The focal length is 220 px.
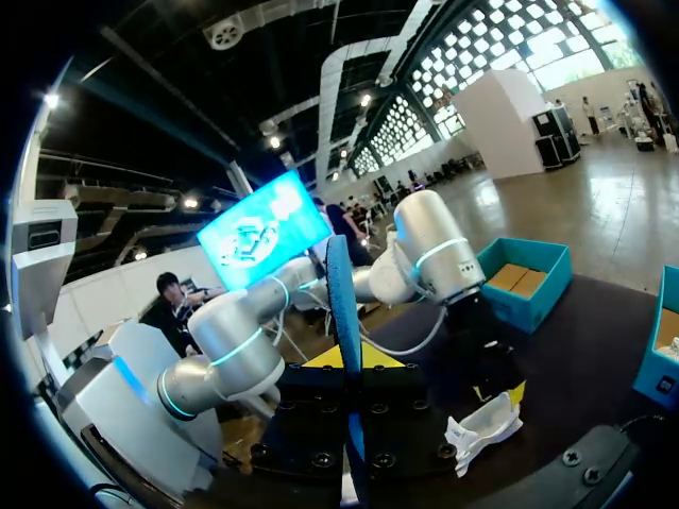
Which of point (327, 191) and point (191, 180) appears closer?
point (191, 180)

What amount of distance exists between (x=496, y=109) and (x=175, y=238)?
816.5 centimetres

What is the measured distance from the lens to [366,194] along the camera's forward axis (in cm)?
697.3

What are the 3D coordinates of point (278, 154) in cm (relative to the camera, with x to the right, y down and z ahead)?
(-188.8, -305.6, 621.7)

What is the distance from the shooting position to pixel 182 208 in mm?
4878

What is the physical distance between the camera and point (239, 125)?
434.8 cm

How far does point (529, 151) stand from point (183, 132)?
745.6 centimetres

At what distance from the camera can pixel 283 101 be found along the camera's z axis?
439.0cm

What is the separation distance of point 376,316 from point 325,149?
19.660 feet

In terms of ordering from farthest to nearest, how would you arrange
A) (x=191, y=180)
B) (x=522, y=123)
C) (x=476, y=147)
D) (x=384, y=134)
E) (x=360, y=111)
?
(x=384, y=134) → (x=360, y=111) → (x=476, y=147) → (x=191, y=180) → (x=522, y=123)

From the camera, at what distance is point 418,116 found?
6000mm

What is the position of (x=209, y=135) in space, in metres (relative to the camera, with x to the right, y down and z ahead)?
(-2.978, -2.694, 3.929)

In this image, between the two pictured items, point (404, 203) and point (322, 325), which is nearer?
point (404, 203)

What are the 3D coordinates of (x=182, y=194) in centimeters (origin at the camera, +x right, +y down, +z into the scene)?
(-409.3, -155.4, 460.7)

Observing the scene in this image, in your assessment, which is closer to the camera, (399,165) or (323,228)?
(323,228)

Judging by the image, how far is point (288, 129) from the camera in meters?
5.65

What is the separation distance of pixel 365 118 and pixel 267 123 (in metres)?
3.50

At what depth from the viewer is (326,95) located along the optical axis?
15.068 ft

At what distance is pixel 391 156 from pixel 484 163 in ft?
10.40

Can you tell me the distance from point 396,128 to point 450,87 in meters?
2.48

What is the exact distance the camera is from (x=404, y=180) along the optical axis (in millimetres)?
6954

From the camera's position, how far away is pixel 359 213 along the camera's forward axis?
660.3 centimetres

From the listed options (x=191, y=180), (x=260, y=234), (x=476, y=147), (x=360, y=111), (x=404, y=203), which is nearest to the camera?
(x=404, y=203)
